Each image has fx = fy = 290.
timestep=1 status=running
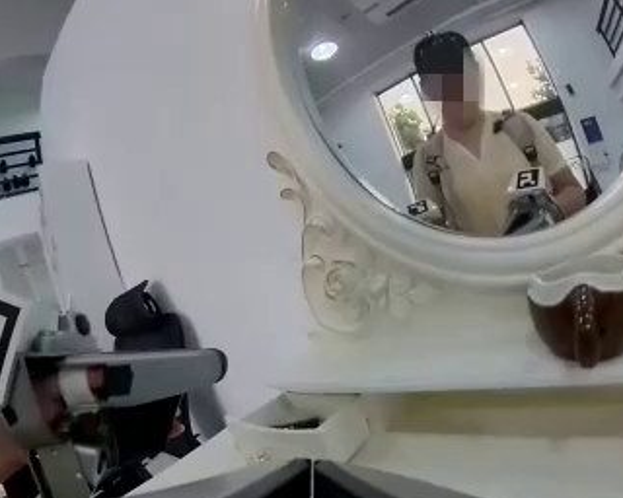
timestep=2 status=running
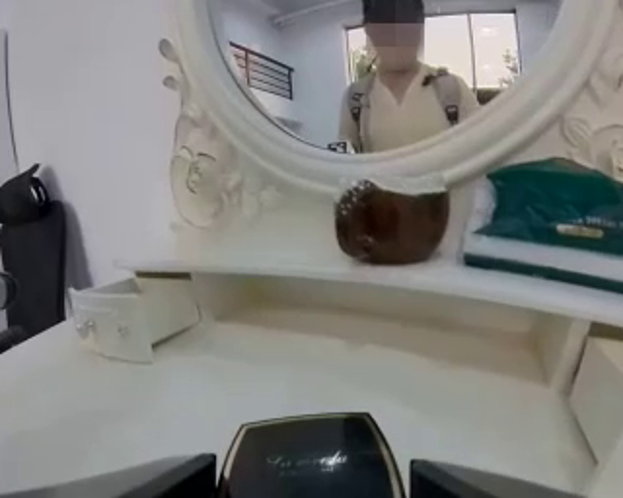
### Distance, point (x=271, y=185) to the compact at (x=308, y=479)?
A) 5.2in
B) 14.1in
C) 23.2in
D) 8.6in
B

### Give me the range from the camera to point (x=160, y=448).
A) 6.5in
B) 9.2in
A

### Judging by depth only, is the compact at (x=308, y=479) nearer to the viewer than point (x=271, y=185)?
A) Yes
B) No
A

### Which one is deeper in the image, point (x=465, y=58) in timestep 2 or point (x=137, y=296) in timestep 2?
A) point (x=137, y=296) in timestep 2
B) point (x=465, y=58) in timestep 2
B

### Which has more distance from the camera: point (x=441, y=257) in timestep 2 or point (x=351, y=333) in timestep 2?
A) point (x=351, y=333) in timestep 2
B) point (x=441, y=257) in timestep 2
A

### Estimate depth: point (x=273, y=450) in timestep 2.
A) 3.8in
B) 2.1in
A

